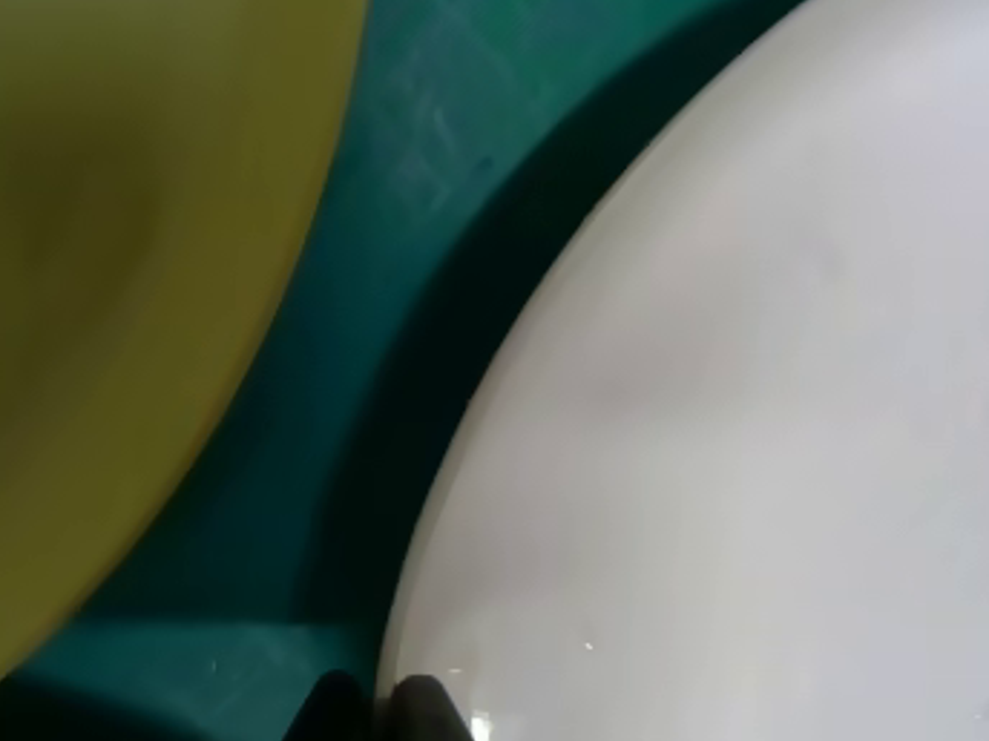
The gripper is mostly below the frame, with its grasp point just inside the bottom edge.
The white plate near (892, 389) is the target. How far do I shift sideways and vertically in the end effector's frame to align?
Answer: 2.5 in right / 0.9 in up
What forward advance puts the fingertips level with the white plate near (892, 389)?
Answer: Approx. 1.1 in
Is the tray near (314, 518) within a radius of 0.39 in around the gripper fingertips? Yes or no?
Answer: No
